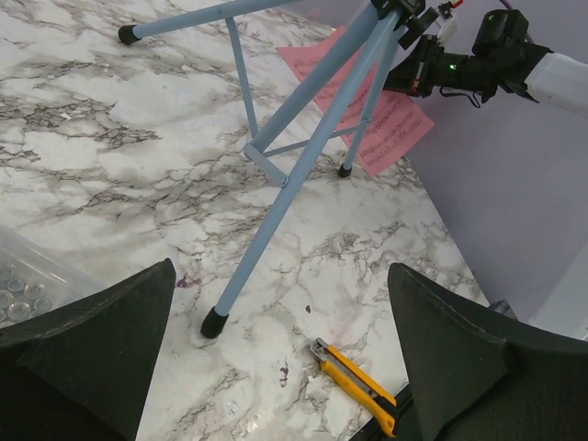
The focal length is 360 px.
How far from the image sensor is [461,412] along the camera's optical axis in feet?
0.28

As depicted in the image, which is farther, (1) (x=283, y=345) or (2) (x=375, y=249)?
(2) (x=375, y=249)

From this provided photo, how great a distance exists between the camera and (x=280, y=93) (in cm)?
59.5

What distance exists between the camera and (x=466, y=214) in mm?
763

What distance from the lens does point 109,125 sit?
36.9 centimetres

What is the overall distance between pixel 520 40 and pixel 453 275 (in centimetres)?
40.7

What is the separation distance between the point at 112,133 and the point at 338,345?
1.116 ft

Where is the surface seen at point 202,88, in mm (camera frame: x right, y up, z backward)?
(-127, 183, -482)

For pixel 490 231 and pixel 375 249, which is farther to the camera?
pixel 490 231

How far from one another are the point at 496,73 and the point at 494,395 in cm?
61.2

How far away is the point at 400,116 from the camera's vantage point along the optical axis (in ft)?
2.31

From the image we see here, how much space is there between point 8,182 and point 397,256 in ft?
1.66

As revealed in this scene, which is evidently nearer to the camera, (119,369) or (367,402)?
(119,369)

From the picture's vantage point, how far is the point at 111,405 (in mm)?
99

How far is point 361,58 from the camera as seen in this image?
27.6 centimetres

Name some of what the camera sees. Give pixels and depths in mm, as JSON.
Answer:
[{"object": "yellow-and-black utility knife", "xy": [354, 371], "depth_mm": 400}]

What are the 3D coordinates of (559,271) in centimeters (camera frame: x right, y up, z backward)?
(49.3, -8.7, -66.8)

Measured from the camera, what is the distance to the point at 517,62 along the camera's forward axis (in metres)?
0.52
